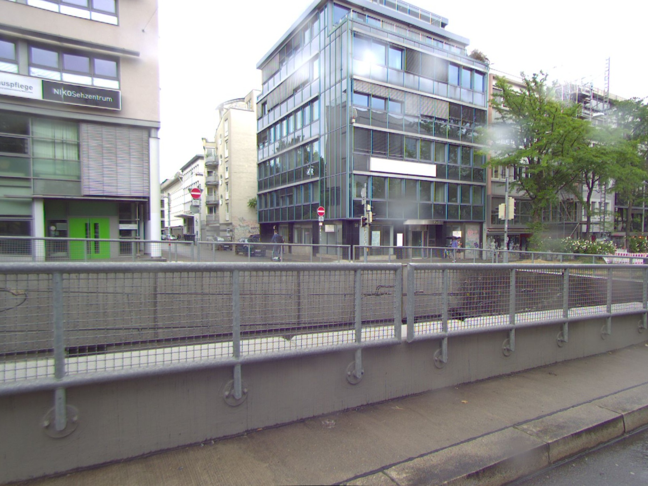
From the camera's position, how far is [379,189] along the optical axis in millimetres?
32020

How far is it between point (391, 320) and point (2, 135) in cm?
1871

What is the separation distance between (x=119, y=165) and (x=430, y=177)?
21.7 meters

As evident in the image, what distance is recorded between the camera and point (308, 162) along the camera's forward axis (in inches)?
1261

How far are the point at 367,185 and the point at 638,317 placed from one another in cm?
2301

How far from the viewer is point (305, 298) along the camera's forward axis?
473 inches

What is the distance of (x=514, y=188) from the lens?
31.7 m

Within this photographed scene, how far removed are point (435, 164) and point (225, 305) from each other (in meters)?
25.1

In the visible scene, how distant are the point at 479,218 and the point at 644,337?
100 ft

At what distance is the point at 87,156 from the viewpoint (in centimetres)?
1960

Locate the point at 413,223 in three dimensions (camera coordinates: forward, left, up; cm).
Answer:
(3117, -705, 144)

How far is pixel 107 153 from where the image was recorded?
2001 centimetres

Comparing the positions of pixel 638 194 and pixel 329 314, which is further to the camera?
pixel 638 194

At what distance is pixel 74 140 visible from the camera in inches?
769

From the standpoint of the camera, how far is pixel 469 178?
33721 mm

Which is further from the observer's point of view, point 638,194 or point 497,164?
point 638,194

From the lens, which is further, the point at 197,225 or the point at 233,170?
the point at 197,225

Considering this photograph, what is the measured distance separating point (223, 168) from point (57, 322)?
48643 mm

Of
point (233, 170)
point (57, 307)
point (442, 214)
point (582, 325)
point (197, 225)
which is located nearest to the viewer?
point (582, 325)

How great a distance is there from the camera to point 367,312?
13184 millimetres

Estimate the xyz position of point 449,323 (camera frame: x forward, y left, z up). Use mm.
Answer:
(15232, -4812, -2967)

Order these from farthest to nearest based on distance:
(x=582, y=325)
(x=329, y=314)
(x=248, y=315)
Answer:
(x=329, y=314), (x=248, y=315), (x=582, y=325)

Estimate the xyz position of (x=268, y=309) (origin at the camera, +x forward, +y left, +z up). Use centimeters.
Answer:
(1143, 158, -182)
